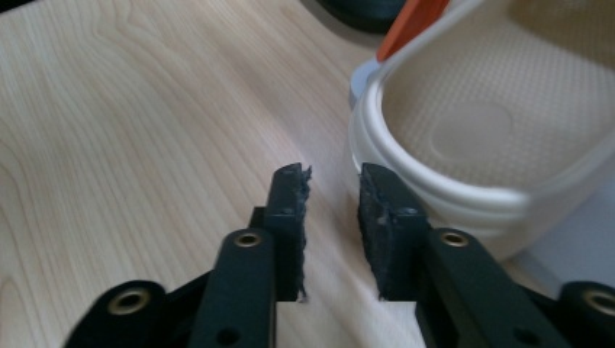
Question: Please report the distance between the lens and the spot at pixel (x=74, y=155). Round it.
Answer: 0.19 m.

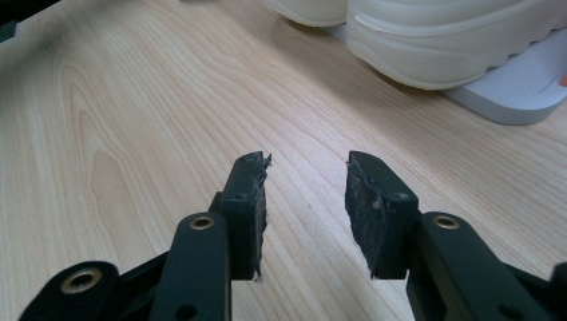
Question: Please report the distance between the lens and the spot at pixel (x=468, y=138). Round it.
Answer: 0.16 m.

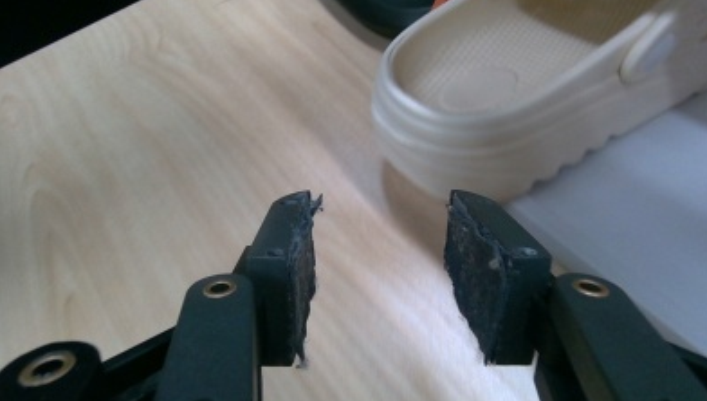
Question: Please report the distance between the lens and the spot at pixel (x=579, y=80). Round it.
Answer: 0.15 m.

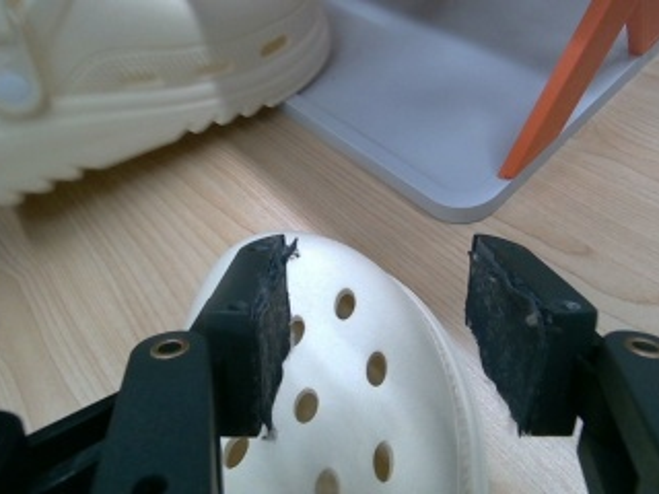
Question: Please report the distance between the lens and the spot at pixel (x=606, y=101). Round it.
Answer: 0.23 m.

